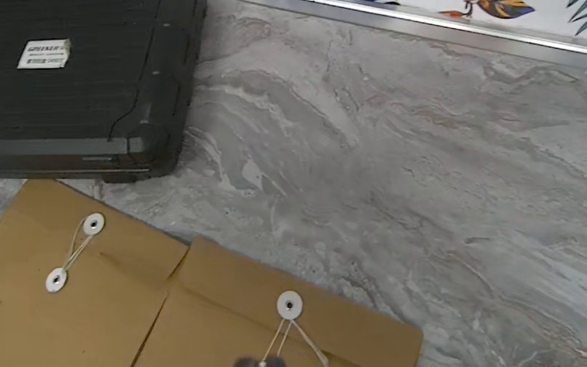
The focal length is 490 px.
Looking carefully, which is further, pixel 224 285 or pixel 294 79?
pixel 294 79

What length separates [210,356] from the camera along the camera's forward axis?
0.48 meters

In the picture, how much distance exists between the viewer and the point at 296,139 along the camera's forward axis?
1.856 feet

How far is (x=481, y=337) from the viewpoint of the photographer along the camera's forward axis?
0.46m

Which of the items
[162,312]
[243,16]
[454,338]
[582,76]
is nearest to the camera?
[454,338]

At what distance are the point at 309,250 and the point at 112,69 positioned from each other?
0.960 feet

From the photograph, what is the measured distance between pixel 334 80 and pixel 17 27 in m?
0.42

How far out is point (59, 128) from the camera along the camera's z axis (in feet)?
1.71

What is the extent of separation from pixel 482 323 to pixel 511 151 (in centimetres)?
16.9

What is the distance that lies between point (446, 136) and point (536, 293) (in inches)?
6.45

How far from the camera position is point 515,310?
18.46 inches

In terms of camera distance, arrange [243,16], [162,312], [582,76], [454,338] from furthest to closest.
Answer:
[243,16], [582,76], [162,312], [454,338]

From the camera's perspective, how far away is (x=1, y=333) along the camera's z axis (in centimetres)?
51.8

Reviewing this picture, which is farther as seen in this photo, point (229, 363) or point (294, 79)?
point (294, 79)

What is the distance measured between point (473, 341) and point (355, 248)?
0.413ft

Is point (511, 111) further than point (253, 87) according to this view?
No

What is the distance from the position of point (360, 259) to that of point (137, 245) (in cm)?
23.8

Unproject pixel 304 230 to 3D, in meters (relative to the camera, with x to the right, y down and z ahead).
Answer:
(0.010, 0.043, 0.523)

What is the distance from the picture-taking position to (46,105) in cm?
53.7

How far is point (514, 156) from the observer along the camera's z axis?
52.3cm

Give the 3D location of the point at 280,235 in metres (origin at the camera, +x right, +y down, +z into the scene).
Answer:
(-0.015, 0.048, 0.524)

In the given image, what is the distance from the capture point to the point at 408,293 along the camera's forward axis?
0.49m

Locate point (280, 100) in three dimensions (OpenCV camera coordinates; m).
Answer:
(-0.018, -0.097, 0.590)
